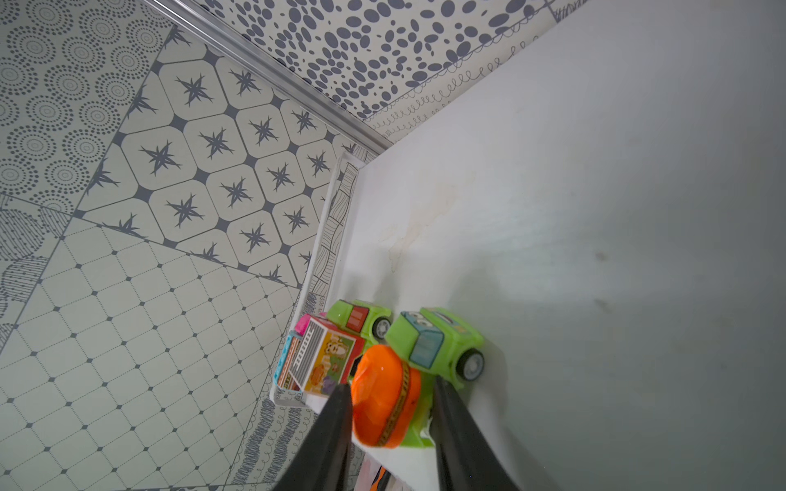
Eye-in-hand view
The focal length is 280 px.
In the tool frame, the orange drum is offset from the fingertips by 2 millimetres to the left, 4 millimetres up and 1 millimetre forward.
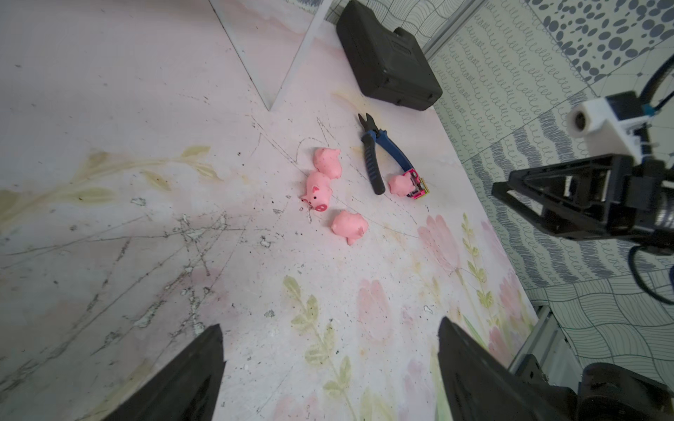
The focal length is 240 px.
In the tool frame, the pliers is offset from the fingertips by 75 millimetres to the right, 3 millimetres up and 349 millimetres forward.
